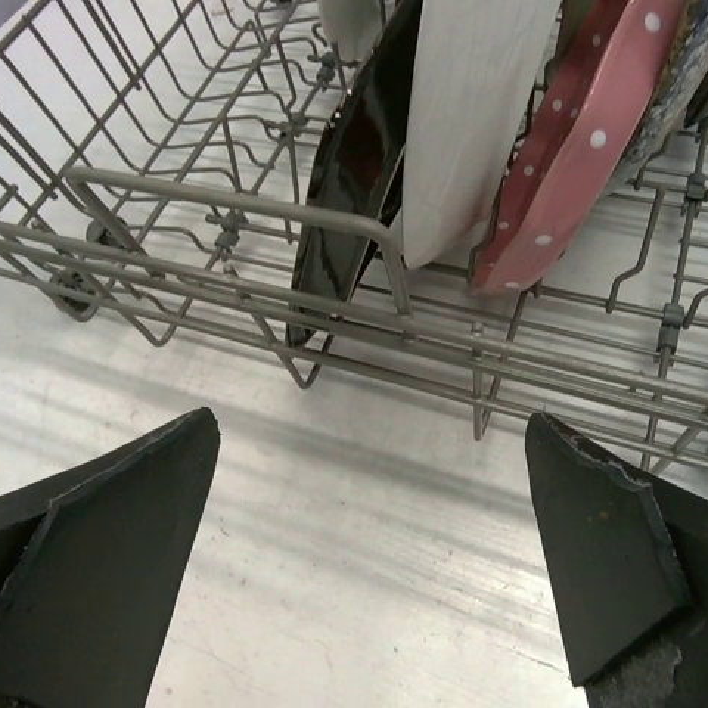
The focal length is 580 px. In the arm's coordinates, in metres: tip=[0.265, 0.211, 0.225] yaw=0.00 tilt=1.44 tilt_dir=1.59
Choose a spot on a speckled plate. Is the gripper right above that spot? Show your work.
Speckled plate: at (605, 81)
Where the gripper would land: (437, 581)
Error right in the picture ≈ 0.086 m
Error up in the picture ≈ 0.144 m
Picture right, in the arm's axes = (cos(yaw), sin(yaw)) = (cos(0.00), sin(0.00)) = (1.000, 0.000)
Picture up, in the arm's axes = (-sin(yaw), cos(yaw)) = (0.000, 1.000)
Move = error right * picture right + error up * picture up = 0.086 * (1.000, 0.000) + 0.144 * (0.000, 1.000) = (0.086, 0.144) m
New position = tip + move = (0.265, 0.211) + (0.086, 0.144) = (0.351, 0.355) m
Length of the move = sqrt(0.086^2 + 0.144^2) = 0.168 m
Lined up (within 0.02 m)? 0.168 >= 0.02, so no
